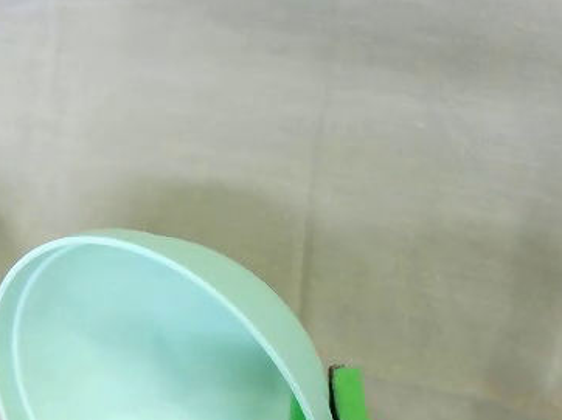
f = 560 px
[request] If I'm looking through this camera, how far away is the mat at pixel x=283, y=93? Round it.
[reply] 19 centimetres
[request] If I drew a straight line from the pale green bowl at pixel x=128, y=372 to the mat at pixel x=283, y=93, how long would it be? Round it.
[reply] 10 centimetres
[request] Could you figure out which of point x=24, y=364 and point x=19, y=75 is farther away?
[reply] point x=19, y=75
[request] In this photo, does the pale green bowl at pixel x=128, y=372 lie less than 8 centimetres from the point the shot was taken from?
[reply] no
